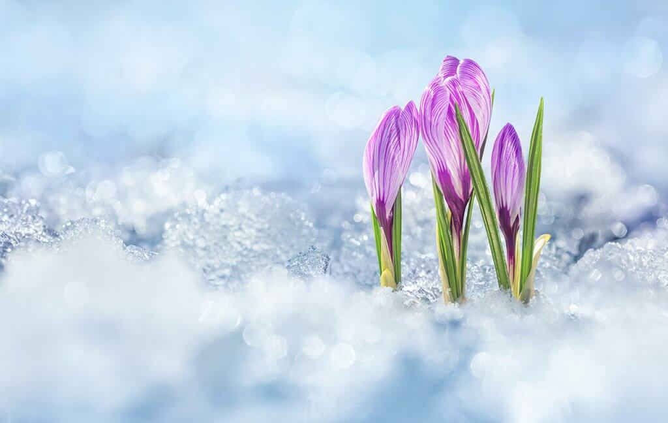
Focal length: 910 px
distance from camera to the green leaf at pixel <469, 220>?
It's 14.7 in away.
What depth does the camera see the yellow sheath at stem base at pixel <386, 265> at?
I'd estimate 15.0 in.
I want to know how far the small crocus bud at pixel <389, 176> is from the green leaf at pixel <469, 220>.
Around 1.5 in.
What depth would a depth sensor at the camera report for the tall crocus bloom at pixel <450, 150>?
Looks like 14.2 in.
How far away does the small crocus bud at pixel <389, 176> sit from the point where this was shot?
I'd estimate 14.5 in.
